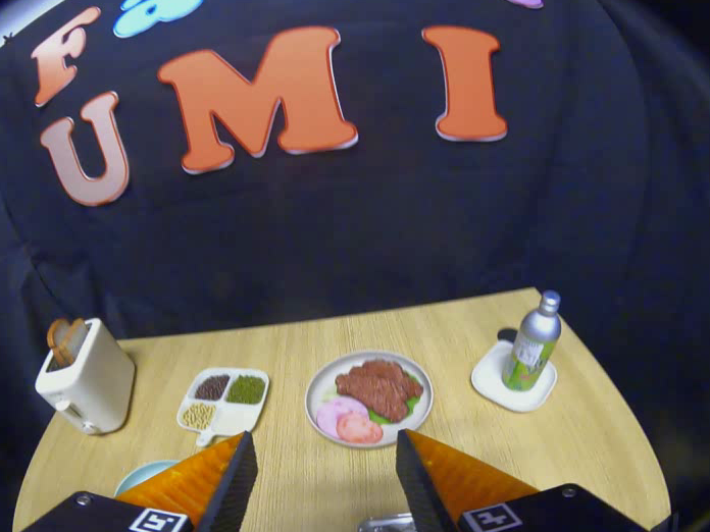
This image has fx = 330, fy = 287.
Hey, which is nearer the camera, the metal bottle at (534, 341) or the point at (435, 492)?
The point at (435, 492).

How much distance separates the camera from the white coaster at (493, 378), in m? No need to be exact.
Around 0.51 m.

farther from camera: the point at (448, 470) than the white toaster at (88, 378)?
no

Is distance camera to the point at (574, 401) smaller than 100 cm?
yes

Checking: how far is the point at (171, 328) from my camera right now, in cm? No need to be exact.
The point at (171, 328) sits about 85 cm away.

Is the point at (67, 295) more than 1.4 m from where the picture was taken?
no

